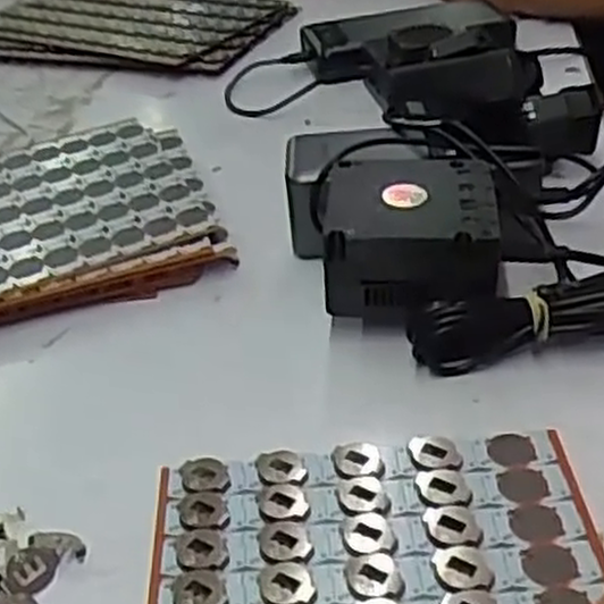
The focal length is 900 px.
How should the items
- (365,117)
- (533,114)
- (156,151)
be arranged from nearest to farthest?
1. (533,114)
2. (156,151)
3. (365,117)

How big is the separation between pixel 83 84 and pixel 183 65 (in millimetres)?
82

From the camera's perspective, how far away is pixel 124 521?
0.345 metres

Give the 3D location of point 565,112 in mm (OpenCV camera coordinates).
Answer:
(147, -105, 502)

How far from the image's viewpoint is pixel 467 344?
390mm

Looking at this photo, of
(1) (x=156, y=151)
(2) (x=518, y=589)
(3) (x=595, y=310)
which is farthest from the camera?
(1) (x=156, y=151)

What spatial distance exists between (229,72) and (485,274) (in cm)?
37.8

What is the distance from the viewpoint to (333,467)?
352 mm

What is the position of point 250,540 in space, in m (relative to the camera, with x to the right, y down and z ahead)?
(-0.019, 0.087, 0.326)

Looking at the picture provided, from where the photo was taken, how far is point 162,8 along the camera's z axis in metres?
0.825

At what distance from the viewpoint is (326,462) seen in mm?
354

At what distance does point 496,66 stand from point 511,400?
0.189 metres

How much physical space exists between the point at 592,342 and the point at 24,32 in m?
0.612

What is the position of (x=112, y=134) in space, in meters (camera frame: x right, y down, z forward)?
(-0.122, -0.108, 0.577)

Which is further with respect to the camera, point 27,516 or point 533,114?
point 533,114

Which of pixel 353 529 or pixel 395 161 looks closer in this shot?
pixel 353 529

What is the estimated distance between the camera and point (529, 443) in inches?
13.96

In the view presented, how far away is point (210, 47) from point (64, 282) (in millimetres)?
341

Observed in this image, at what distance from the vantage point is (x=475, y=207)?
0.398m

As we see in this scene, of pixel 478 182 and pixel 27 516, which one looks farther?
pixel 478 182

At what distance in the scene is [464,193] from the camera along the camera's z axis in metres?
0.407

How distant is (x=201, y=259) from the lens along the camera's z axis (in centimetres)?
46.6

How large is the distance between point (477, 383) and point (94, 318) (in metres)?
0.194
